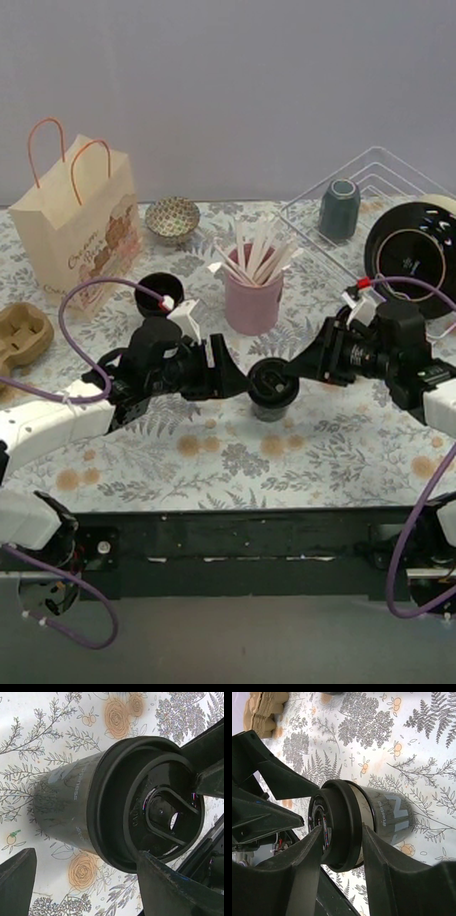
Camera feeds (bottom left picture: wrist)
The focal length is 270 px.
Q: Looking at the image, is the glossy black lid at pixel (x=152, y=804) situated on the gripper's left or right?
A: right
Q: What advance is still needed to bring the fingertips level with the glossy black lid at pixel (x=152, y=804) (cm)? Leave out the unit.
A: 3.1
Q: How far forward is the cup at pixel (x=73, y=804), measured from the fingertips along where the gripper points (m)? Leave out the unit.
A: 0.038
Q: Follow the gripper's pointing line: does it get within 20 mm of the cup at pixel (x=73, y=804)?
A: Yes
